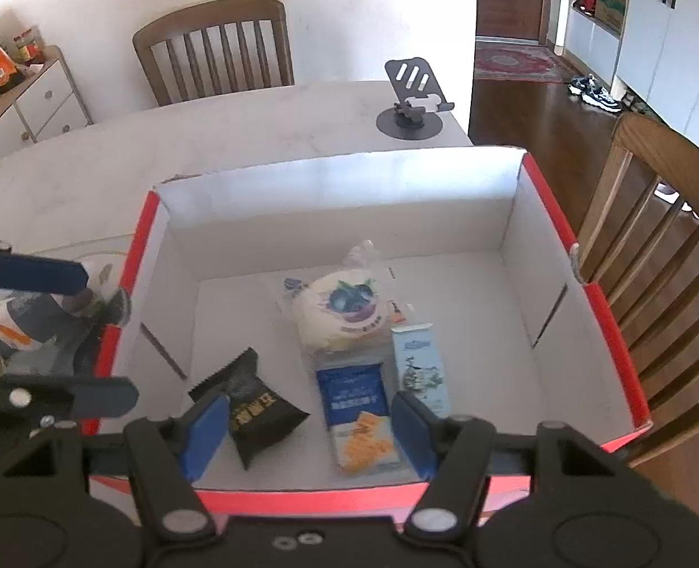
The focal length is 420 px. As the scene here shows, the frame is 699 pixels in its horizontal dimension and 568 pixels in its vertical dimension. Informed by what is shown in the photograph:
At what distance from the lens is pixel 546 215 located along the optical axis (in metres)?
0.256

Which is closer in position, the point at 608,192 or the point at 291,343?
the point at 291,343

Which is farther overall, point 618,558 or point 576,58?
point 576,58

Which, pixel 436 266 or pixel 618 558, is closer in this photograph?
pixel 618 558

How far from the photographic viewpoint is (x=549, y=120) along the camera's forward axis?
6.172ft

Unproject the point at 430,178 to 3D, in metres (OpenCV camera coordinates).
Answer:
(0.060, -0.078, 0.300)

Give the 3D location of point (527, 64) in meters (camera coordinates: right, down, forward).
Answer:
(1.183, -1.423, 2.304)

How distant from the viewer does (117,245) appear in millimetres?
408

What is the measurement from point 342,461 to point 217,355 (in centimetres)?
13.3

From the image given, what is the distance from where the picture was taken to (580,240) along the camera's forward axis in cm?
71.7

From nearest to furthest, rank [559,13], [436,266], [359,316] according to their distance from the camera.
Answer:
[359,316], [436,266], [559,13]

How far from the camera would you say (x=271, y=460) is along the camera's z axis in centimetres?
26.3

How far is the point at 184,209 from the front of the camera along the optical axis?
30.1cm

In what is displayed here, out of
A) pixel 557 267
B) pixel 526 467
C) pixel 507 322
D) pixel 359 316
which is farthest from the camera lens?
pixel 507 322

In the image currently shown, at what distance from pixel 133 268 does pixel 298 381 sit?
0.463 ft

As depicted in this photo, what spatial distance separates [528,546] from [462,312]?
289 mm

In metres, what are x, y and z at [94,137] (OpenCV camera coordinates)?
(-0.412, -0.247, 0.572)

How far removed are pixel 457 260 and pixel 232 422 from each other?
228mm

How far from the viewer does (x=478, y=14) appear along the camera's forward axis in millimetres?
2382

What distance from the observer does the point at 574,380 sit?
0.765 feet

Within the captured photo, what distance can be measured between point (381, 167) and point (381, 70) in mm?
1097

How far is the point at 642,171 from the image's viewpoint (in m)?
1.650

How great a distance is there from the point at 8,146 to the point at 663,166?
139.6 cm
